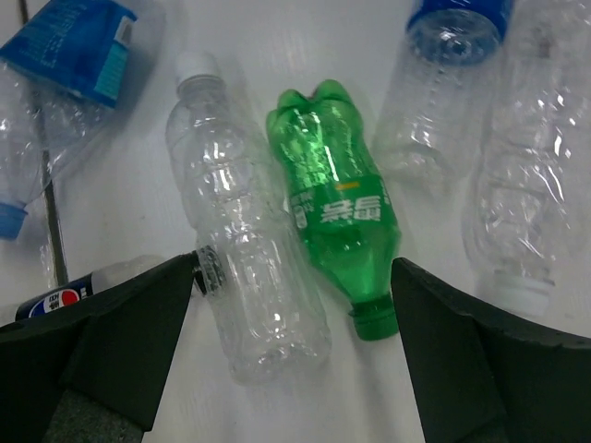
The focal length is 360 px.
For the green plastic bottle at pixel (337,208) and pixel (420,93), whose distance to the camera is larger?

pixel (420,93)

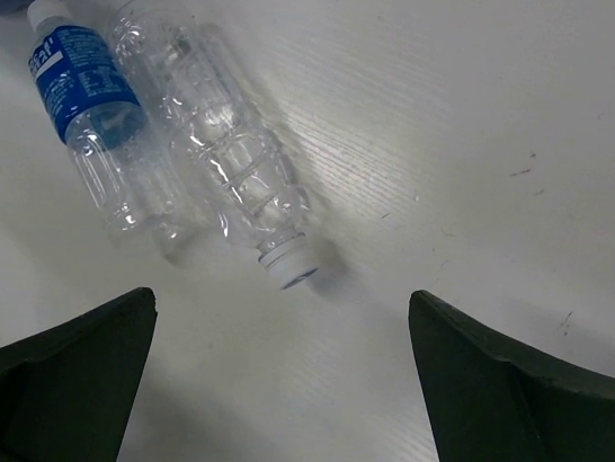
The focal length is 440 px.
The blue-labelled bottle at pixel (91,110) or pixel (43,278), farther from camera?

pixel (43,278)

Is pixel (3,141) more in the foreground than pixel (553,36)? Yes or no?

No

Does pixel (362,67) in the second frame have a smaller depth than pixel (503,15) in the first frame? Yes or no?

No

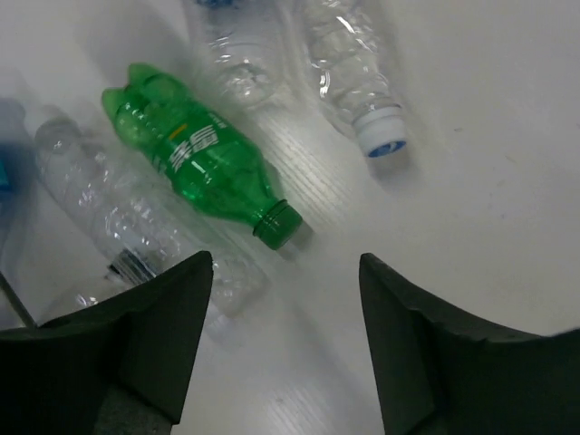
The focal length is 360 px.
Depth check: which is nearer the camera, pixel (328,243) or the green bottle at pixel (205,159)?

green bottle at pixel (205,159)

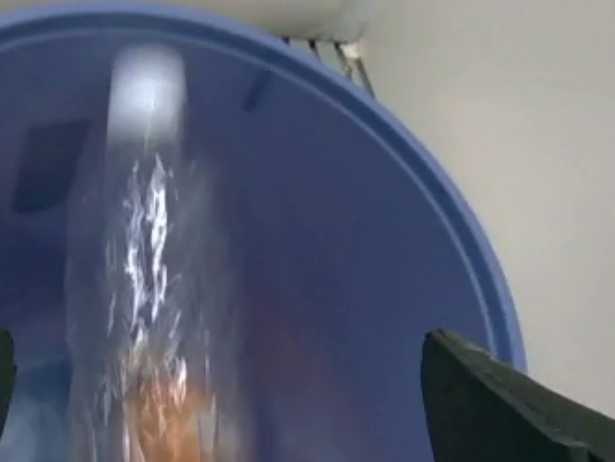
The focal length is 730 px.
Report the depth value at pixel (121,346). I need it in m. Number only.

0.285

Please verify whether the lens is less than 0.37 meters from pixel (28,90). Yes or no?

Yes

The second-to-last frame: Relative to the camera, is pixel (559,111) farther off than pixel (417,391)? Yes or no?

Yes

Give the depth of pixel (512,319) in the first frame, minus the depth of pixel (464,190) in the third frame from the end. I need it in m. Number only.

-0.176

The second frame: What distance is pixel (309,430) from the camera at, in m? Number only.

0.296

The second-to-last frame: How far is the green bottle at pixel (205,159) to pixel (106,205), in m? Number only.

0.114

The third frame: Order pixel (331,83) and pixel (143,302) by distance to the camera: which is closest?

pixel (143,302)

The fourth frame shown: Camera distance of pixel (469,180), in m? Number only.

0.611

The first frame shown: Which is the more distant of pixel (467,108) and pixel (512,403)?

pixel (467,108)

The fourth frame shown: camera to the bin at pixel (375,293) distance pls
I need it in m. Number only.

0.322

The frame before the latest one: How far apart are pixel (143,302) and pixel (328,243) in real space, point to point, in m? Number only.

0.176

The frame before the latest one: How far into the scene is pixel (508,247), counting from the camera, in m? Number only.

0.234

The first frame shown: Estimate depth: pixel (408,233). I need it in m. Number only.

0.260

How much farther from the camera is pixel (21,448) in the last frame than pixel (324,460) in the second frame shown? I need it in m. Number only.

0.124

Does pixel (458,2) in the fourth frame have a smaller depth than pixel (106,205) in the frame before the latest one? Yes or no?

No

